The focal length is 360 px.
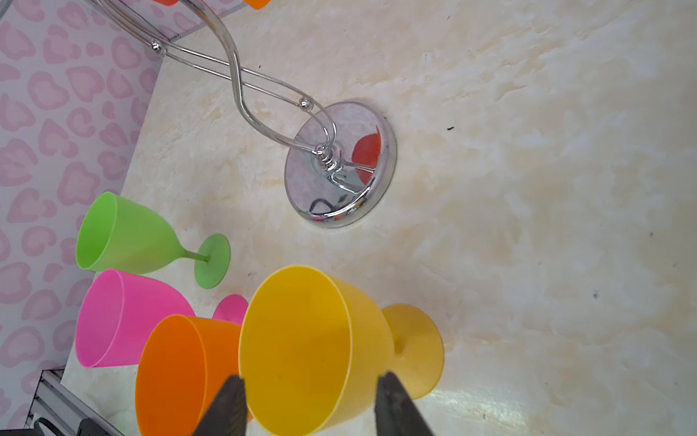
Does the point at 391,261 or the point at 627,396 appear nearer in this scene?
the point at 627,396

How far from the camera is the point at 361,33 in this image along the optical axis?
0.47 m

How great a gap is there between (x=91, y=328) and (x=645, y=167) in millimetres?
494

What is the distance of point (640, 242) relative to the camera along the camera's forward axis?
280 mm

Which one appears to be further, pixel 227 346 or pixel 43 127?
pixel 43 127

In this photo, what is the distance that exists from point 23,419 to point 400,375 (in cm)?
77.7

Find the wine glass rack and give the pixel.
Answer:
[318,196]

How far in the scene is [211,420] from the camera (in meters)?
0.08

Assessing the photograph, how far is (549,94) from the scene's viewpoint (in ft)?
1.10

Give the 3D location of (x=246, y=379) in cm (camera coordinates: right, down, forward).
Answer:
(-6.2, 9.0, 21.4)

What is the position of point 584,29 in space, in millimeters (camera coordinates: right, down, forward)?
(206, -159, 334)

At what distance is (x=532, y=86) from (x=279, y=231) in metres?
0.31

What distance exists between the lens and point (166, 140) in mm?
660

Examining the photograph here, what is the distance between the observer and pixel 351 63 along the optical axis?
465mm

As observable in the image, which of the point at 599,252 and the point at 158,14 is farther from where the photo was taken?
the point at 158,14

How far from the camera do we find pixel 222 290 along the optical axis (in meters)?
0.47

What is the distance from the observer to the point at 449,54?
0.40m

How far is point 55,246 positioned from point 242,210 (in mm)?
488
